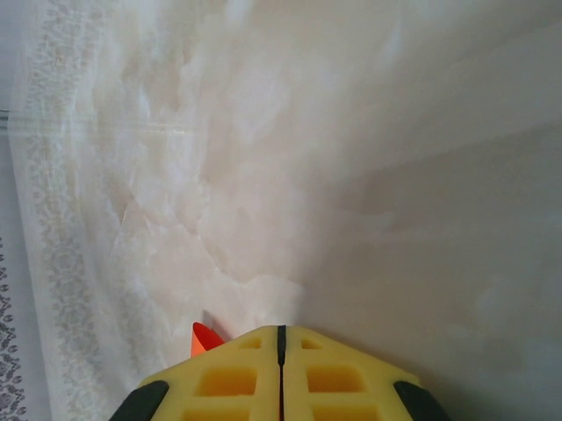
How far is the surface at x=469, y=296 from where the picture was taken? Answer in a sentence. The camera sees the surface at x=469, y=296 at a depth of 6.1 cm.
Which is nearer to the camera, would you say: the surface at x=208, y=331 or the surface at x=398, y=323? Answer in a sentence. Comparing the surface at x=208, y=331 and the surface at x=398, y=323, the smaller distance from the camera belongs to the surface at x=398, y=323.
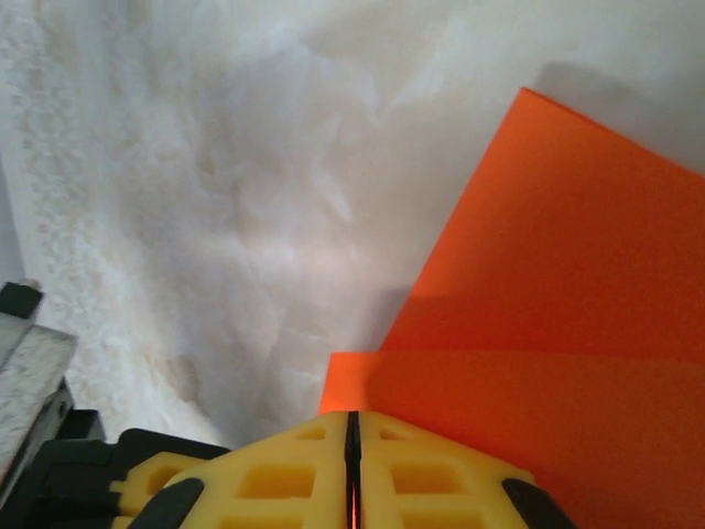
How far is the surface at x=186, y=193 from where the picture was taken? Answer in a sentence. The camera sees the surface at x=186, y=193 at a depth of 17.1 cm.
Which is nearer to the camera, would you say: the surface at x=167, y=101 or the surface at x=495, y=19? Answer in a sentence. Comparing the surface at x=167, y=101 and the surface at x=495, y=19, the smaller distance from the camera belongs to the surface at x=495, y=19.
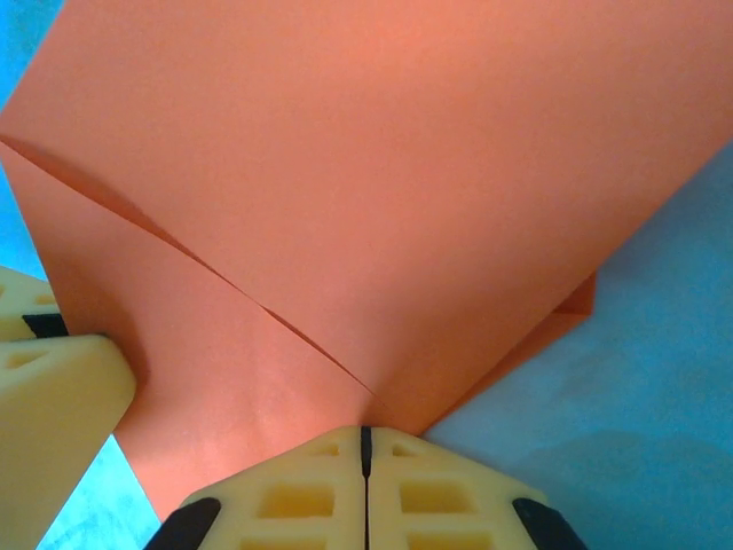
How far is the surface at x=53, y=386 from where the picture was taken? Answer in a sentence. The camera sees the surface at x=53, y=386 at a depth of 7.6 cm.
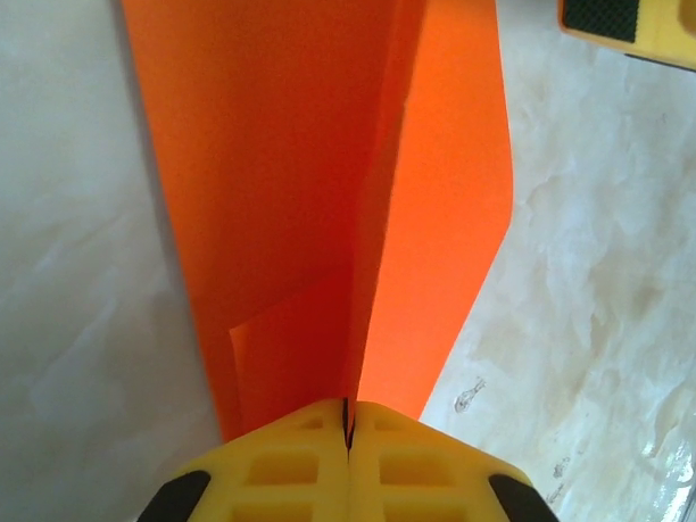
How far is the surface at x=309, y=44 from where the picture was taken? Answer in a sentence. The camera sees the surface at x=309, y=44 at a depth of 9.3 cm.
